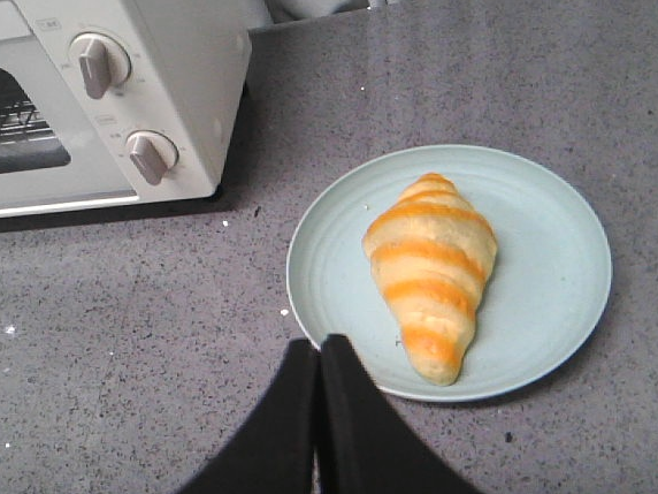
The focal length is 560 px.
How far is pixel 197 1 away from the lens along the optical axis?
42.0cm

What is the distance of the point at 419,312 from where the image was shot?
0.329 metres

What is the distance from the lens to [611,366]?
1.049 ft

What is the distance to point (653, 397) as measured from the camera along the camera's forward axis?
30.5 cm

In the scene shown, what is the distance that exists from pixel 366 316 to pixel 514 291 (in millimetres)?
95

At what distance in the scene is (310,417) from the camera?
0.279ft

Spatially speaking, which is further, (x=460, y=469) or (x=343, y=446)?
(x=460, y=469)

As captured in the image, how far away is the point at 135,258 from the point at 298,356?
1.230 ft

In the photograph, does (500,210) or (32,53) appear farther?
(500,210)

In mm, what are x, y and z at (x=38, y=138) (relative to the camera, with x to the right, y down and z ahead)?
(-221, -83, 429)

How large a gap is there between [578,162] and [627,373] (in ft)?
0.553

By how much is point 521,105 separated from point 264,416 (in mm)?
447

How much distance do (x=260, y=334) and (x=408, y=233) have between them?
0.121m

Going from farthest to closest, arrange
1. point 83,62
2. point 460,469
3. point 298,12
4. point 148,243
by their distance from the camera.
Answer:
point 298,12
point 148,243
point 83,62
point 460,469

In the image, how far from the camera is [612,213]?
0.385 meters

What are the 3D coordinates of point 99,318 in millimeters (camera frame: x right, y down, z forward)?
(-168, 52, 416)

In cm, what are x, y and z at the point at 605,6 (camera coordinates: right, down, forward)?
(26.5, -23.0, 53.7)

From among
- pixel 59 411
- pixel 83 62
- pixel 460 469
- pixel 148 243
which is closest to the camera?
pixel 460 469

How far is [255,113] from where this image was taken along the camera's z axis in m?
0.542

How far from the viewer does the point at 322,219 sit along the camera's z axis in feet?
1.346

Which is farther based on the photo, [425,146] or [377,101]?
[377,101]

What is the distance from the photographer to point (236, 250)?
17.02 inches

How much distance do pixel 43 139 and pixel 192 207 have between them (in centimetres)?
12.2
